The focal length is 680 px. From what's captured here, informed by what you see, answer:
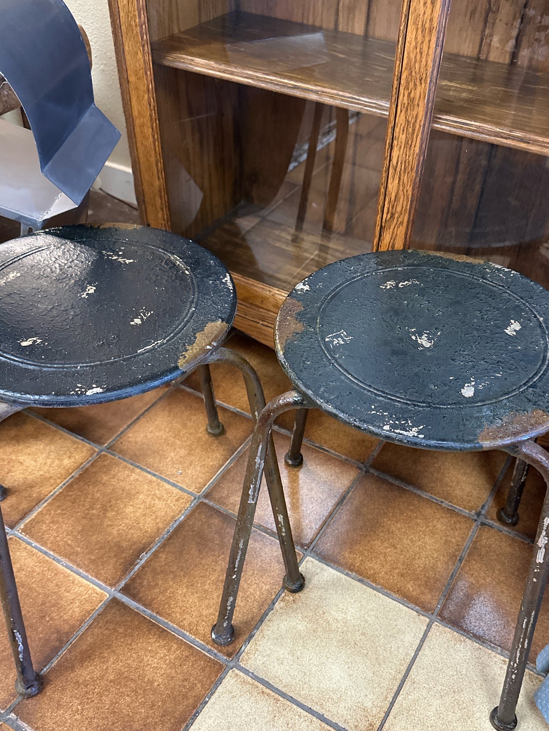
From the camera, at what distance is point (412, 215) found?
50.2 inches

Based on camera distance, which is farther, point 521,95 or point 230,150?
point 230,150

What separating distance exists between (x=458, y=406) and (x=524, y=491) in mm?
785

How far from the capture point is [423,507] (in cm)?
145

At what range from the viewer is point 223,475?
4.96ft

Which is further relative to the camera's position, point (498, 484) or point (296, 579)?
point (498, 484)

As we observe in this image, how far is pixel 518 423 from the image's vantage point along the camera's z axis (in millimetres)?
794

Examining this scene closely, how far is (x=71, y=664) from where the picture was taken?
1.17 m

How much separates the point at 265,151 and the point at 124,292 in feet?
2.07

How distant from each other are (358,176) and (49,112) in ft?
1.90

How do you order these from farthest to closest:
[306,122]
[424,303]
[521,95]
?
[306,122], [521,95], [424,303]

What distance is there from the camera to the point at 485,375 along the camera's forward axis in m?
0.86

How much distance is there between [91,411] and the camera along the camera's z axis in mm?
1679

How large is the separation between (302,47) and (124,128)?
102cm

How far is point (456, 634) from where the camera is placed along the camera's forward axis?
122 centimetres

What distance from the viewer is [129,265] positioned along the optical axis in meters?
1.09

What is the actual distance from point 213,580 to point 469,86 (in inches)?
39.4

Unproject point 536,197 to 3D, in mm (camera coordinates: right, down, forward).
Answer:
(468, -299, 1236)

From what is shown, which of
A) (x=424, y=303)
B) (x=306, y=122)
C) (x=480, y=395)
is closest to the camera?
(x=480, y=395)

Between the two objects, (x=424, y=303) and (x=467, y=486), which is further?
(x=467, y=486)

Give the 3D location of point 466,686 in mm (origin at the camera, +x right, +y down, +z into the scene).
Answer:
(331, 554, 1140)

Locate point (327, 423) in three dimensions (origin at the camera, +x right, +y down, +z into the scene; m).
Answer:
(0.13, 0.14, 1.66)

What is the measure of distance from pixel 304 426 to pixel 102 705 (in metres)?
0.67
